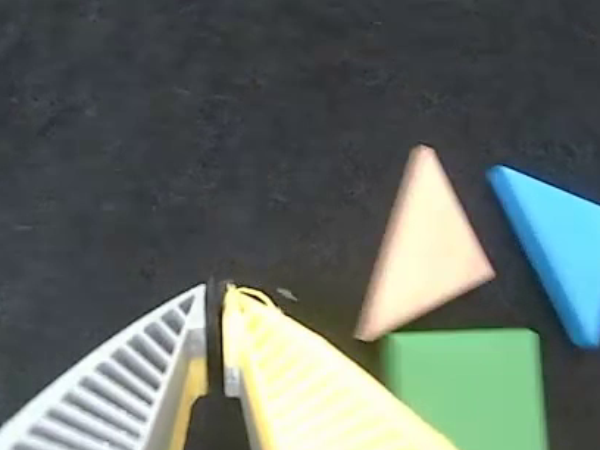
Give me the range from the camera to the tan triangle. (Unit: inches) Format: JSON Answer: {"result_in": 6}
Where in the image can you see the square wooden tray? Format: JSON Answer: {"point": null}
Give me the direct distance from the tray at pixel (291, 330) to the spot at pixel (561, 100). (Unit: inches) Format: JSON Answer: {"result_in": null}
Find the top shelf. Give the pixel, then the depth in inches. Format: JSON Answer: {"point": null, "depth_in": null}
